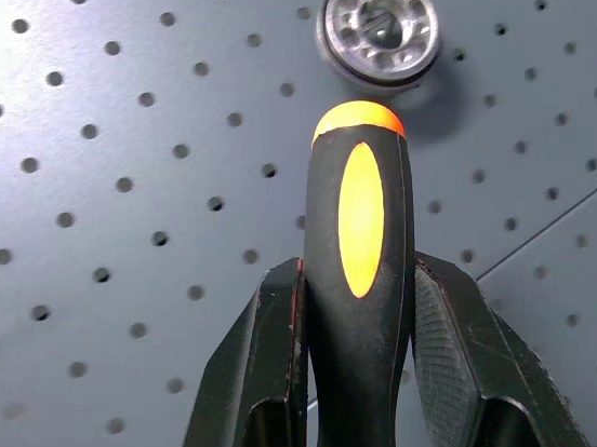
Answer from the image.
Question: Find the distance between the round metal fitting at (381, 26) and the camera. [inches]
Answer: about 6.8 inches

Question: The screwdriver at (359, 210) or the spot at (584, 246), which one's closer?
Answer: the screwdriver at (359, 210)

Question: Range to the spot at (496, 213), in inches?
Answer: about 7.6 inches

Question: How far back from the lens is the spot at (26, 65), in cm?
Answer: about 18.0 centimeters

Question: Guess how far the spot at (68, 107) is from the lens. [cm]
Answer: about 18.0 centimeters

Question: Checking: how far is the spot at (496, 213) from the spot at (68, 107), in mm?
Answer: about 193 millimeters

